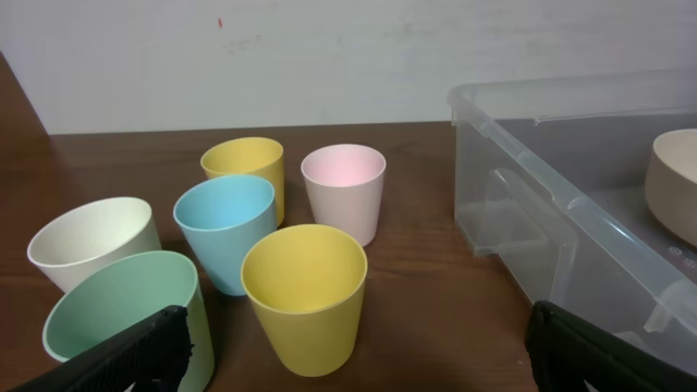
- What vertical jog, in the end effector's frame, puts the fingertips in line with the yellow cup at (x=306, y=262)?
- 8.1 cm down
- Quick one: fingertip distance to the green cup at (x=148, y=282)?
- about 19.3 cm
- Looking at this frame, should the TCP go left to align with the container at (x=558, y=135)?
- no
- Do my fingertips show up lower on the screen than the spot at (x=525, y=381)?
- no
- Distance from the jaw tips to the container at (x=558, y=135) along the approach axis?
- about 27.3 cm
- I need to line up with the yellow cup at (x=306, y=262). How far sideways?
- 3.1 cm to the left
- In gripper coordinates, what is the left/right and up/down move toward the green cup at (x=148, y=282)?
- 13.3 cm to the left, 8.1 cm down
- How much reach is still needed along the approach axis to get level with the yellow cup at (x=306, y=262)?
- about 13.5 cm
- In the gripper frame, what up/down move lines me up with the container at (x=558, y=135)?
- 2.7 cm down
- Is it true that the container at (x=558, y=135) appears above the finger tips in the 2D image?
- yes
